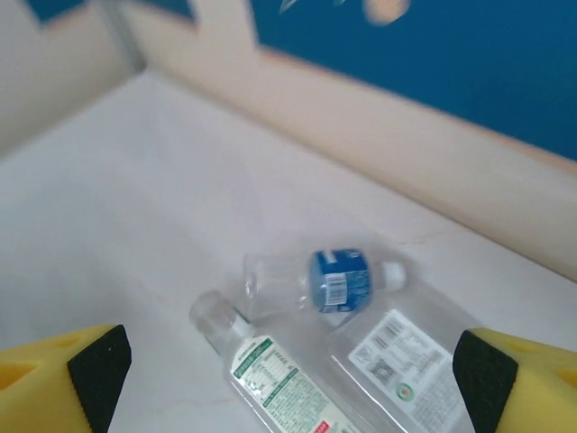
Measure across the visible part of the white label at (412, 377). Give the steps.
Real size ~ 5.8 cm
Endpoints: (392, 400), (441, 347)
Size in the image = sqrt((441 - 392)**2 + (400 - 347)**2) = 72 px
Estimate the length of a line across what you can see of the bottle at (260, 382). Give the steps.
Real size ~ 4.7 cm
Endpoints: (244, 398), (288, 356)
Size in the image = sqrt((288 - 244)**2 + (398 - 356)**2) = 61 px
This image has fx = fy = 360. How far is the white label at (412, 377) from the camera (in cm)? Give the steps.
Distance = focal length * real size / size in the image = 360 * 5.8 / 72 = 29.0 cm
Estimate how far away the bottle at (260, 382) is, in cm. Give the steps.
Distance = focal length * real size / size in the image = 360 * 4.7 / 61 = 27.7 cm
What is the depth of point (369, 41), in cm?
33.6
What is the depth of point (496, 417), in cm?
7.8
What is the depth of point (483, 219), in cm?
38.3
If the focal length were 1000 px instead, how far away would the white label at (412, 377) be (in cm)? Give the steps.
Distance = focal length * real size / size in the image = 1000 * 5.8 / 72 = 80.6 cm
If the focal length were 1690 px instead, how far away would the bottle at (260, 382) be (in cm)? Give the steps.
Distance = focal length * real size / size in the image = 1690 * 4.7 / 61 = 130.2 cm
